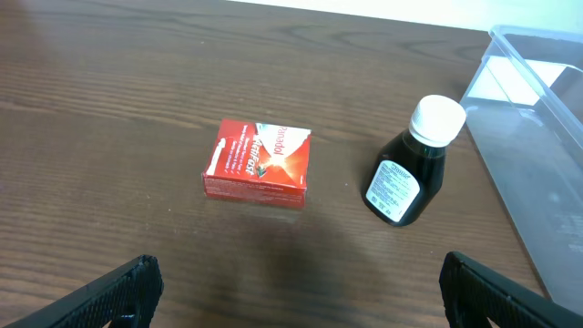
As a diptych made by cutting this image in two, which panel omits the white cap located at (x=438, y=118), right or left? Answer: left
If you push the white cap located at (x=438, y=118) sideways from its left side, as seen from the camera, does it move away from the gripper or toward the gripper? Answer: away from the gripper
